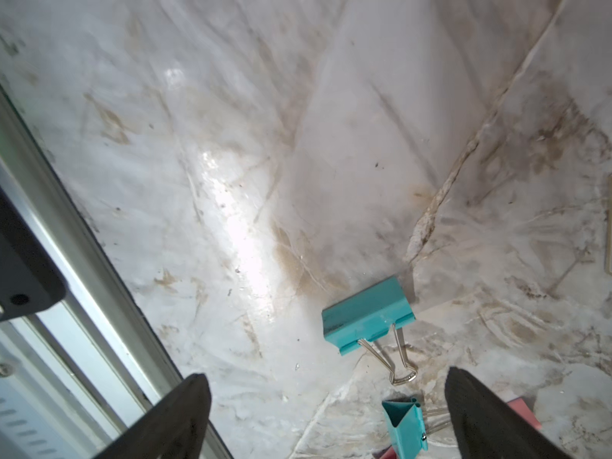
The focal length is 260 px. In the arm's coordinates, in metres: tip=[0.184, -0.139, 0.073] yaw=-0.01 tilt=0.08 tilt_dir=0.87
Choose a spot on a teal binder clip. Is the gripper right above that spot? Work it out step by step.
Teal binder clip: at (359, 321)
Going straight down, the gripper lands at: (322, 282)
Gap right in the picture ≈ 0.020 m
Gap up in the picture ≈ -0.015 m
Picture right, in the arm's axes = (cos(yaw), sin(yaw)) = (cos(-0.01), sin(-0.01)) = (1.000, -0.010)
Picture up, in the arm's axes = (-sin(yaw), cos(yaw)) = (0.010, 1.000)
Move = gap right · picture right + gap up · picture up = 0.020 · (1.000, -0.010) + (-0.015) · (0.010, 1.000) = (0.020, -0.015) m
New position = tip + move = (0.184, -0.139) + (0.020, -0.015) = (0.204, -0.154) m
Length of the move = √(0.020² + (-0.015)²) = 0.025 m
Lined up (within 0.02 m)? 0.025 ≥ 0.02, so no
